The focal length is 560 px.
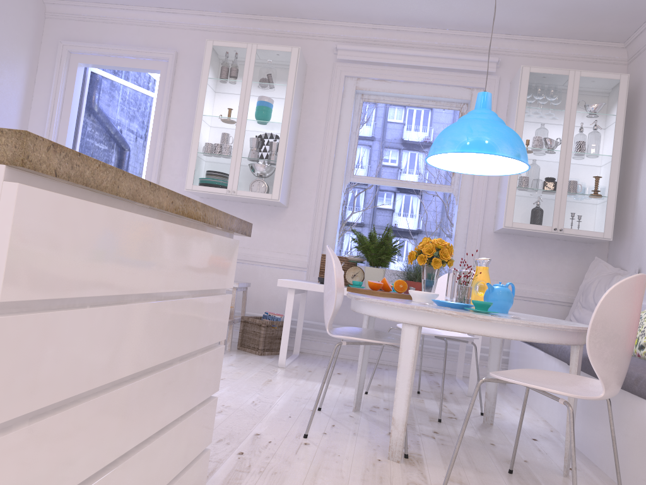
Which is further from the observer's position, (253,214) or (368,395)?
(253,214)

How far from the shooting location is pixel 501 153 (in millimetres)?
2843

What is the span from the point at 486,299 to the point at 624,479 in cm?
92

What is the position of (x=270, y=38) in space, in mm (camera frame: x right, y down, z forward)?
(-476, -1867, 5118)

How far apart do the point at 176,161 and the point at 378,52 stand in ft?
6.77

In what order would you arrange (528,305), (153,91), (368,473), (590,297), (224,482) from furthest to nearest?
(153,91) → (528,305) → (590,297) → (368,473) → (224,482)

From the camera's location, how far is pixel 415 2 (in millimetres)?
4466

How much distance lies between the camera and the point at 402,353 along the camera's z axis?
2269mm

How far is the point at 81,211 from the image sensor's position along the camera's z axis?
0.83 meters

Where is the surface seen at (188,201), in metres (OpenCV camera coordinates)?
(-0.30, -0.09, 1.25)

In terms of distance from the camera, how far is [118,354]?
39.6 inches

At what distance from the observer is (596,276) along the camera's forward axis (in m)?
4.46

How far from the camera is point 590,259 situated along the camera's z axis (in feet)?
15.3

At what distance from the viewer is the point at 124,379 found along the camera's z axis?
3.57 ft

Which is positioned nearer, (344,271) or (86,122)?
(344,271)

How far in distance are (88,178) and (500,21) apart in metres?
4.50

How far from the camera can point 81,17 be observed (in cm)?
534

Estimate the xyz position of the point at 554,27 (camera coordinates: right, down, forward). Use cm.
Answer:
(189, -176, 457)

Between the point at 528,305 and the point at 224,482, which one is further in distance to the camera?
the point at 528,305

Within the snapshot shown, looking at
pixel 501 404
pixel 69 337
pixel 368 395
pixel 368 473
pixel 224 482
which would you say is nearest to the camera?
pixel 69 337

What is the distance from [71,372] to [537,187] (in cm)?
413

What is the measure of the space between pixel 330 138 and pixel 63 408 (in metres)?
4.32

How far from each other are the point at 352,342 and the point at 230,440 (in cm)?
66
